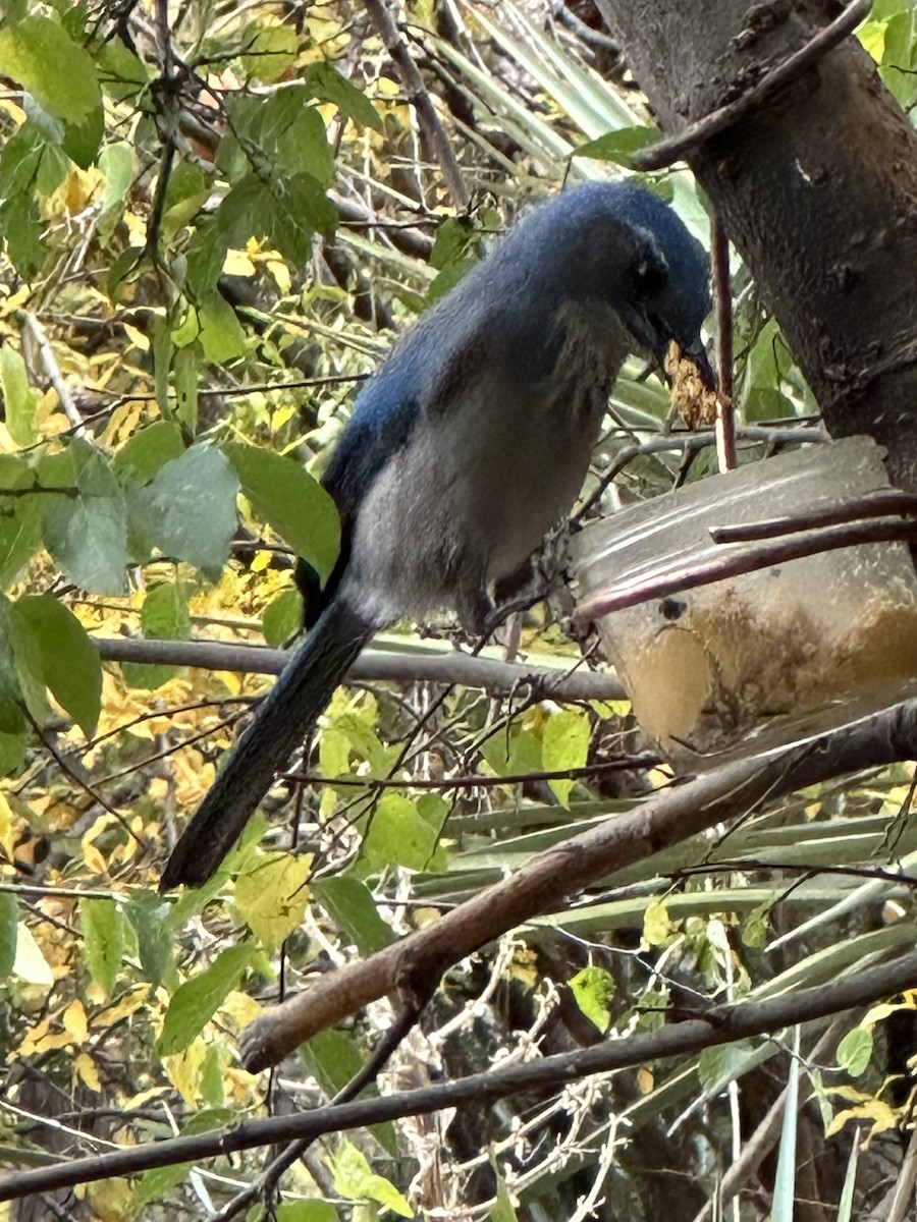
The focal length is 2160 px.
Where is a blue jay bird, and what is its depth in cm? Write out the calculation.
Pixel: (470, 452)
Edges: (161, 887), (650, 193)
Apparent span = sqrt((650 - 161)^2 + (887 - 193)^2) = 849 px
Physical span ≈ 26.0 cm
Depth = focal length * physical span / apparent span = 2160 * 26.0 / 849 = 66.1 cm
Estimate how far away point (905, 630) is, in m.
0.437
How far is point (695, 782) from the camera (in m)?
0.482
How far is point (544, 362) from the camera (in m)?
0.651
